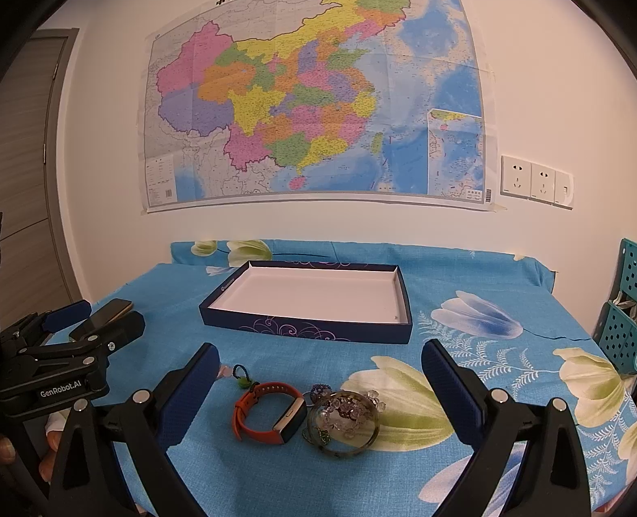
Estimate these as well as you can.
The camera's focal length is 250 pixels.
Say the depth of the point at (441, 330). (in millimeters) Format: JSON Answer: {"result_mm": 305}
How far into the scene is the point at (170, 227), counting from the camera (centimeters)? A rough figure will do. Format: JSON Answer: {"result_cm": 64}
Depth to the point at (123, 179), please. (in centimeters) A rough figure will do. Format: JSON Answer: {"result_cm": 63}
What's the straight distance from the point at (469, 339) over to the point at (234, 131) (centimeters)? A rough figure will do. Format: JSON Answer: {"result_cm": 62}
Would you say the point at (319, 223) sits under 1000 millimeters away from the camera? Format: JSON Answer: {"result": true}
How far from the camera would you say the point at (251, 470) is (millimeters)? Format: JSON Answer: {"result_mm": 141}
